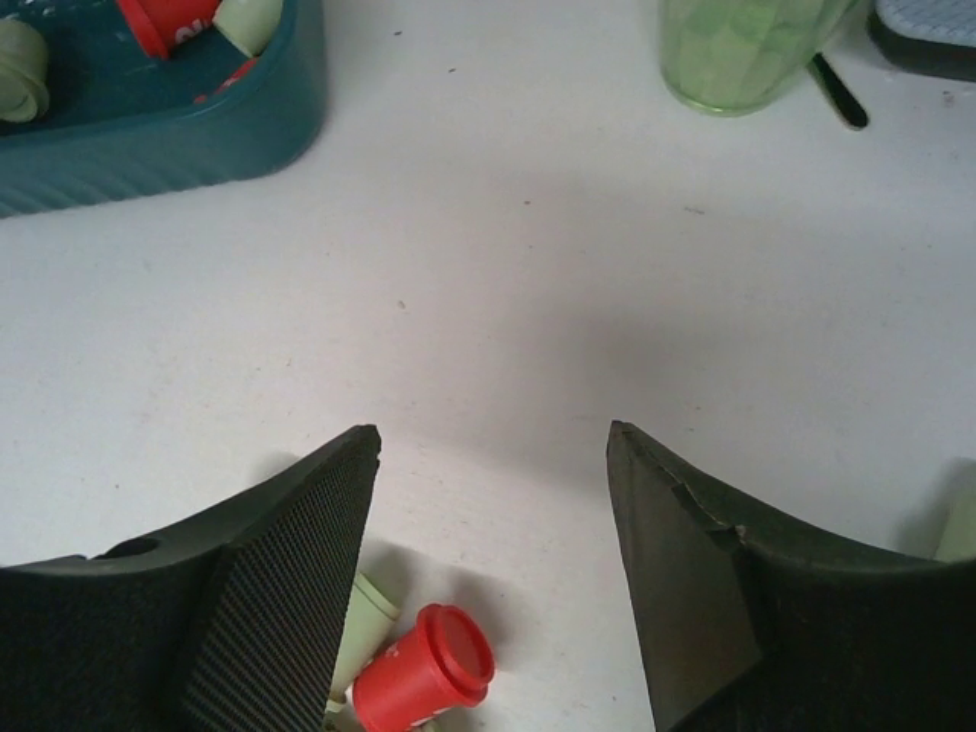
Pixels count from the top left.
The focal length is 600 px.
How far do I shift left or right to line up with the green cup located at 734,54? Answer in a sentence.
Answer:
For the fingers to line up with the green cup located at 734,54, the hand should shift 9.9 cm to the right.
What's the approach-axis offset to the green cup located at 734,54 from the fingertips? Answer in a sentence.
Answer:
The green cup located at 734,54 lies ahead of the gripper tips, along the gripper axis, by 16.0 cm.
